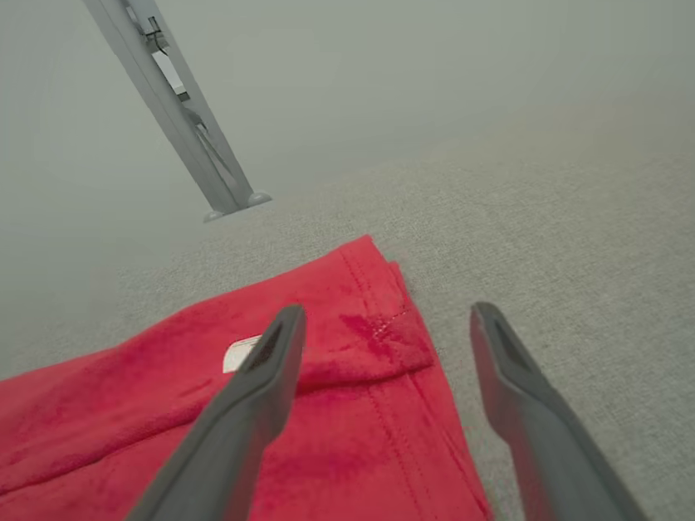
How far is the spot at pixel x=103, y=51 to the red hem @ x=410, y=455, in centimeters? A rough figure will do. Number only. 62
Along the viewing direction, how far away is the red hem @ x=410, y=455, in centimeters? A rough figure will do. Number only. 13
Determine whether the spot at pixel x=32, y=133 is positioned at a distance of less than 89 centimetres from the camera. yes
